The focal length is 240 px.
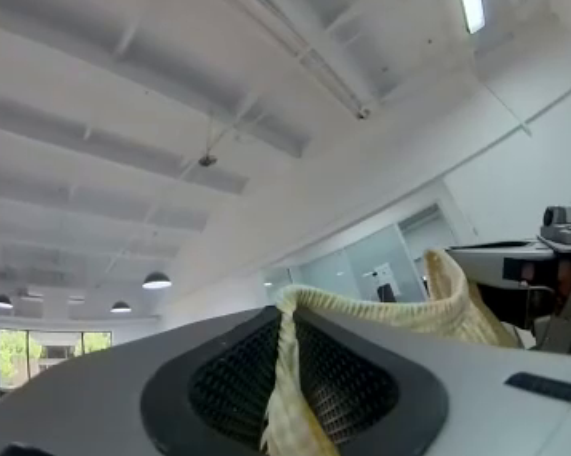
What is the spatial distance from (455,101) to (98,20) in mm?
3952

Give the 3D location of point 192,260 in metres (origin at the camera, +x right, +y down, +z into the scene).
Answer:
(-2.236, 0.814, 5.704)

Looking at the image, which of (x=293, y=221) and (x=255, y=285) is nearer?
(x=293, y=221)

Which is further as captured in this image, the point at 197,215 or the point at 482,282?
the point at 197,215

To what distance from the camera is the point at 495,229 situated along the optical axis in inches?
88.48

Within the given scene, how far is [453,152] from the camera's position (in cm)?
240.9

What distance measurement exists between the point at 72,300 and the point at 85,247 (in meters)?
2.00

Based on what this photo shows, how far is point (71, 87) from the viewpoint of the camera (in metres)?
1.84

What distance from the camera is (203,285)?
540.3 centimetres

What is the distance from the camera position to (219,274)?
5033mm

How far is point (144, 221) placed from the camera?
4.27m

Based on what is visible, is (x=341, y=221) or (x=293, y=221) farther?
(x=293, y=221)

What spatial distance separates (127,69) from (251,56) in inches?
51.79

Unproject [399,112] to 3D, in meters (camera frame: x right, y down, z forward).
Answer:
(1.533, -1.497, 2.805)

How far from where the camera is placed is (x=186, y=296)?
237.06 inches

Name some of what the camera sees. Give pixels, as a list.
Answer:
- cloth (299, 432)

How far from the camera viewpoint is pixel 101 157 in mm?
2768

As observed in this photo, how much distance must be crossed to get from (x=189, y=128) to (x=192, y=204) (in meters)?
2.05
